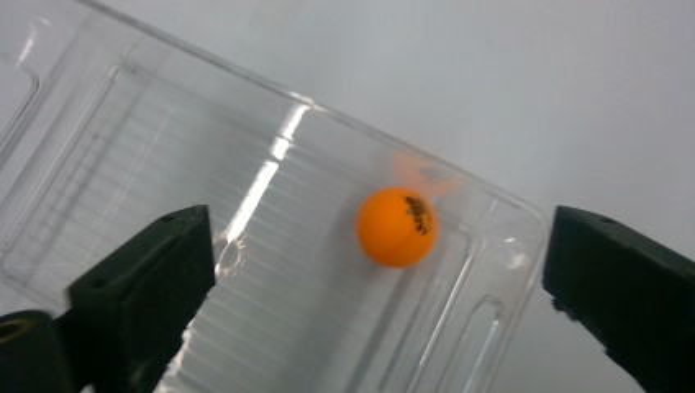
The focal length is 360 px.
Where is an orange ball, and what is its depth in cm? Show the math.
Pixel: (397, 228)
Opposite edges: (367, 198), (425, 256)
Apparent span = √((425 - 367)² + (256 - 198)²) = 82 px
Real span ≈ 3.9 cm
Depth = focal length × real span / apparent span = 360 × 3.9 / 82 = 17.1 cm
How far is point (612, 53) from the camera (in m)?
0.214
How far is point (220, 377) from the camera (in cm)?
20.0
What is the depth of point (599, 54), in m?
0.214
